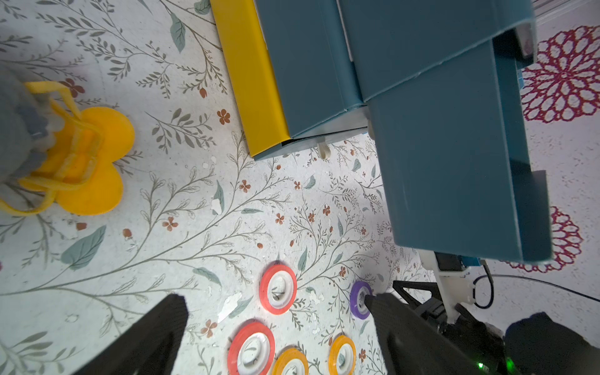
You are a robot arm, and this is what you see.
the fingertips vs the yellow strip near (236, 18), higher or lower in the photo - Lower.
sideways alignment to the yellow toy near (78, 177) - Left by 6.0 in.
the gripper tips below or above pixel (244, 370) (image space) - Above.
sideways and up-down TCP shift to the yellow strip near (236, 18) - Left by 1.9 in and up by 5.2 in.
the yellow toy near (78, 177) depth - 6.1 in.
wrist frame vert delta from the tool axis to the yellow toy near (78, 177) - Up by 0.9 in.
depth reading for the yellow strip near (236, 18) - 8.3 in.
